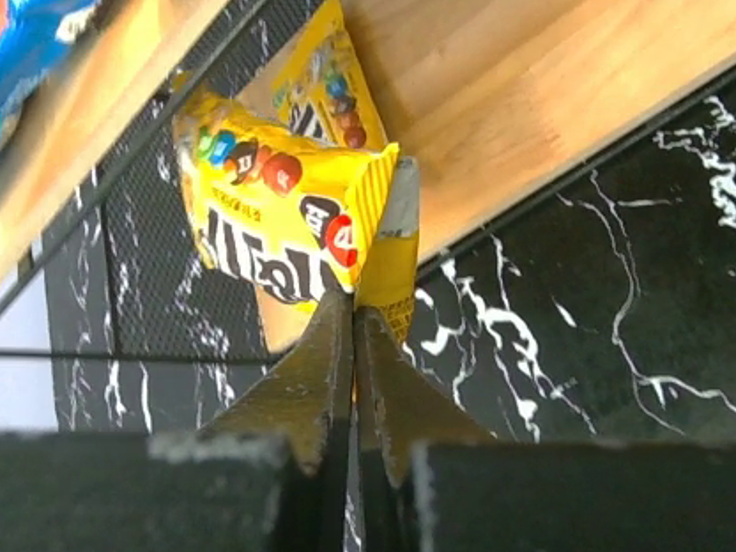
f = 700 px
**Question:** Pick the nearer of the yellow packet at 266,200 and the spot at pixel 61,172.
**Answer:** The yellow packet at 266,200 is closer to the camera.

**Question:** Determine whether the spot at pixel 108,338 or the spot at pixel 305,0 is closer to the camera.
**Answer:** The closer one is the spot at pixel 305,0.

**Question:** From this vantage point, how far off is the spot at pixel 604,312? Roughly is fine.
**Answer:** The depth is 250 mm.

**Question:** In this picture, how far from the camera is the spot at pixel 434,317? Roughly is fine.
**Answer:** It's about 304 mm away.

